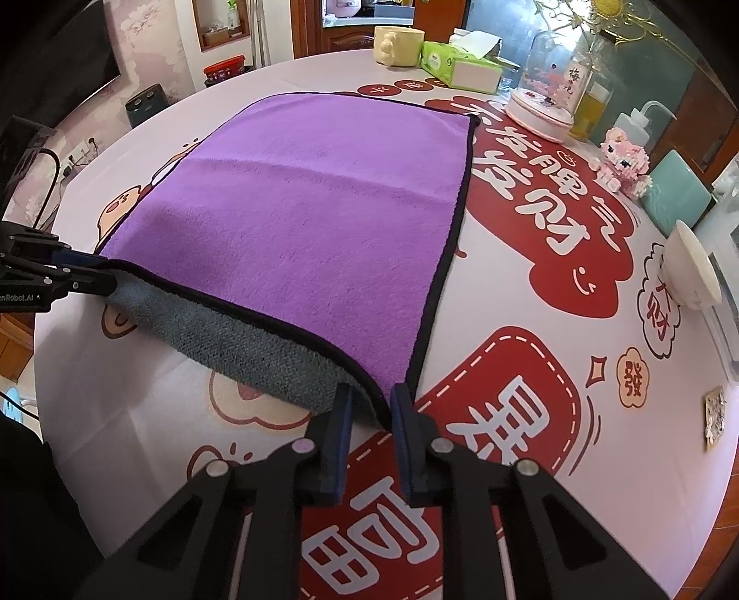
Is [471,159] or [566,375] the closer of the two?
[566,375]

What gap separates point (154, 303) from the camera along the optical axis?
0.150m

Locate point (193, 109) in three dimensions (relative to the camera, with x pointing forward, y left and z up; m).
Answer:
(0.301, 0.293, 0.345)

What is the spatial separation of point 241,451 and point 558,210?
0.322 metres

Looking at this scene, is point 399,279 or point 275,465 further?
point 399,279

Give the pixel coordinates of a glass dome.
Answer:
[549,93]

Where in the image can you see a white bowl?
(693, 267)

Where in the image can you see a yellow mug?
(396, 44)

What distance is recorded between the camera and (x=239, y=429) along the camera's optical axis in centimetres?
13.2

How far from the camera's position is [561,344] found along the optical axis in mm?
160

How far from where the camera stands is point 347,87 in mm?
307

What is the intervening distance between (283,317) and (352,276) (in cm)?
4.8

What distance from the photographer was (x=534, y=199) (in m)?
0.220

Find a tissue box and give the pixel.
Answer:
[462, 64]

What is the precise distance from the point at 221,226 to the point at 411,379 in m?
0.170

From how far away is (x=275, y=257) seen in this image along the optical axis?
0.172 meters

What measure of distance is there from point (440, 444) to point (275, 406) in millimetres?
95

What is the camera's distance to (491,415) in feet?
0.464

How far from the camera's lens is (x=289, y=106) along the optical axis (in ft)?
0.869

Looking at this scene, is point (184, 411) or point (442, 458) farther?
point (184, 411)

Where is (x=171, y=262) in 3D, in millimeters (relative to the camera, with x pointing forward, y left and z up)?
(168, 147, 40)
